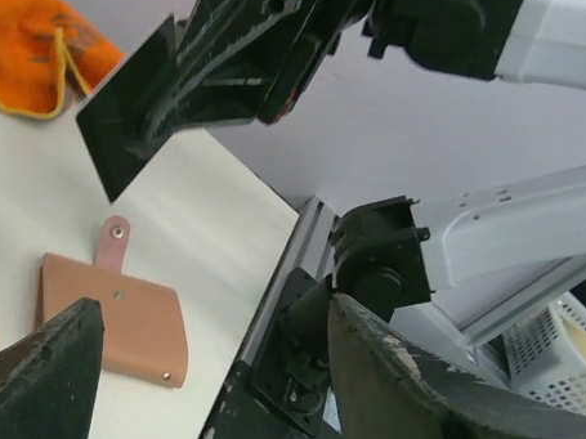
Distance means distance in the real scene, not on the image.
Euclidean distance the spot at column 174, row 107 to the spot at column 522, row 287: 0.67 m
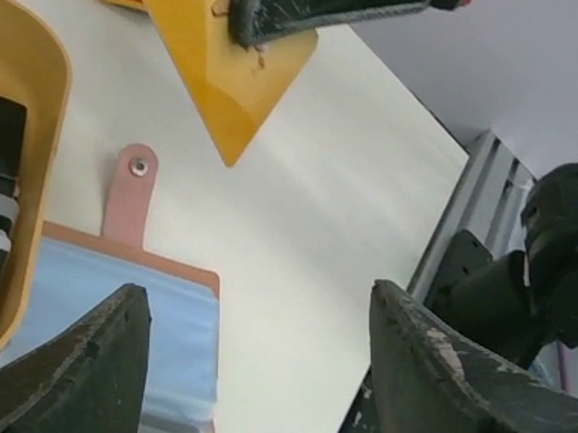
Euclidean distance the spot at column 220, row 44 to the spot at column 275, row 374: 0.21 m
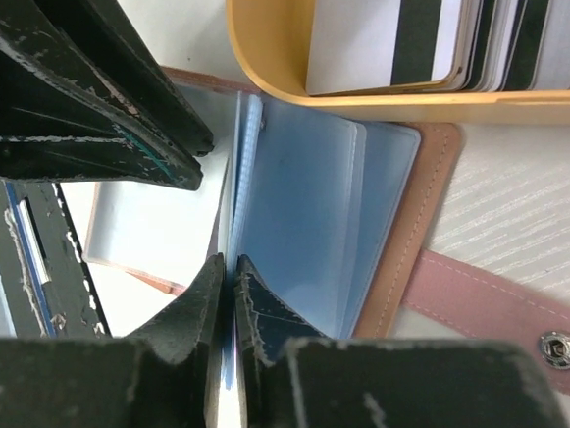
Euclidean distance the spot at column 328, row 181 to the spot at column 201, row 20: 0.11 m
